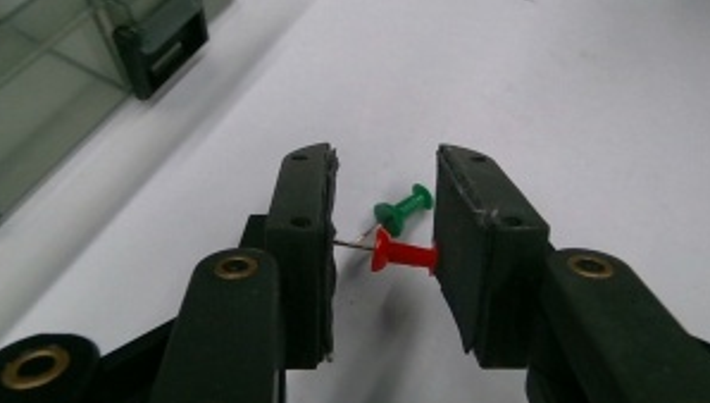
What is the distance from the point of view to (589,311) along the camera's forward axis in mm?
64

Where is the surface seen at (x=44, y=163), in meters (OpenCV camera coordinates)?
(-0.076, -0.009, 0.125)

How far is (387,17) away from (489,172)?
0.091 meters

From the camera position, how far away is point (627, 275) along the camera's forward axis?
71mm

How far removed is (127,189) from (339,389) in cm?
7.1

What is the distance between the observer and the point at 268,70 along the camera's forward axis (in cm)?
15.0

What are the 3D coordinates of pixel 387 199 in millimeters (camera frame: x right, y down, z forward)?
(8, -1, 132)

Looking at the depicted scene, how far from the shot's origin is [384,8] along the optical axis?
166 millimetres

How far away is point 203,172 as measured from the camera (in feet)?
0.435

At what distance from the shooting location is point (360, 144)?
14.0 cm

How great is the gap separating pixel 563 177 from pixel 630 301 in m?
0.078

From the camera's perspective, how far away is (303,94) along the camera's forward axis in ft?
0.482

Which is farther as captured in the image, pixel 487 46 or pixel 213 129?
pixel 487 46

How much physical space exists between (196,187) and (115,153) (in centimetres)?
2.4

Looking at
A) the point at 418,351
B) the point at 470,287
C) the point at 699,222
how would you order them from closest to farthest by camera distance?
the point at 470,287
the point at 418,351
the point at 699,222

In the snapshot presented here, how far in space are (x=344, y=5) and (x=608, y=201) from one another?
0.099 meters

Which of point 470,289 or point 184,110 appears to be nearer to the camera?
point 470,289

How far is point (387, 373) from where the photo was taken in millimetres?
111

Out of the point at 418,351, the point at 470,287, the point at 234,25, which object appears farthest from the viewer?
the point at 234,25

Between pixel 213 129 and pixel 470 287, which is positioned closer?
pixel 470 287

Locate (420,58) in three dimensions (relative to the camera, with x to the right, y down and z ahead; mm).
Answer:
(20, -44, 157)

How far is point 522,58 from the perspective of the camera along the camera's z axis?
0.522 ft

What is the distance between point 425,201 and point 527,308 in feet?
0.170
